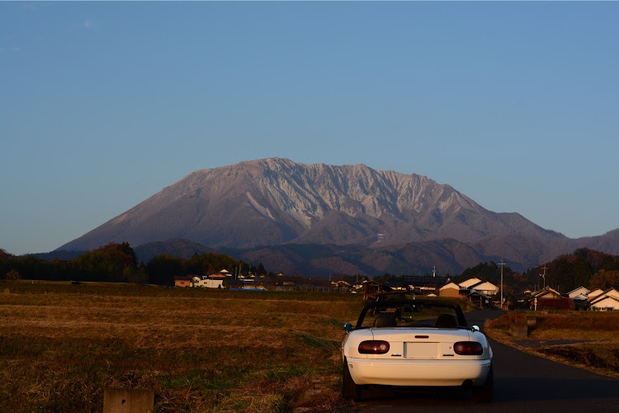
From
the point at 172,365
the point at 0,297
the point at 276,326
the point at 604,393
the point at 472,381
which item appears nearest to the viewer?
the point at 472,381

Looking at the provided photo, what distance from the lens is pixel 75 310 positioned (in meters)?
51.2

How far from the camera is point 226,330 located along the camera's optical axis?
106 feet

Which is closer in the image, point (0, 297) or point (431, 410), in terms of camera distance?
point (431, 410)

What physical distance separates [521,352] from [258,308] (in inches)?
1944

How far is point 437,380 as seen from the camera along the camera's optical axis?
10.2m

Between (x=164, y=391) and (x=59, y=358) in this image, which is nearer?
(x=164, y=391)

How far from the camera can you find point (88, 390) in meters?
13.5

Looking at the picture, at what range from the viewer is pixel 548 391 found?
12.9 metres

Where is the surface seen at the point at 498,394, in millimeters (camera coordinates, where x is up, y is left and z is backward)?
(-3040, -3066, -12281)

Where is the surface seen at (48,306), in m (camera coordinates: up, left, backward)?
(-7.66, 20.12, -58.44)

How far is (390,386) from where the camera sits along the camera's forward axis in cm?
1038

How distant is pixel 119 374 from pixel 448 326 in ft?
21.3

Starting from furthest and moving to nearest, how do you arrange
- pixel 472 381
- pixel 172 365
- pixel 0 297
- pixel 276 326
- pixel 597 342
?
pixel 0 297 → pixel 276 326 → pixel 597 342 → pixel 172 365 → pixel 472 381

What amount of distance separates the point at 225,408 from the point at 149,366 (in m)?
11.0

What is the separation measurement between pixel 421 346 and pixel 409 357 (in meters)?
0.22

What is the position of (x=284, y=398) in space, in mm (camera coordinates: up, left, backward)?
(-2838, 372, -11219)

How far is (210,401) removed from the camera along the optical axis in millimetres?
11523

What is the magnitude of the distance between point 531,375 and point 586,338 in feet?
75.1

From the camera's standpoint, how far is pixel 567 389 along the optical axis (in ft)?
43.2

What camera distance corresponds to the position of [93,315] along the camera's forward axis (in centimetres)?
4875

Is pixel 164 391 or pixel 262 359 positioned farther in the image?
pixel 262 359

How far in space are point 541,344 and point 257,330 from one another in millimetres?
11664
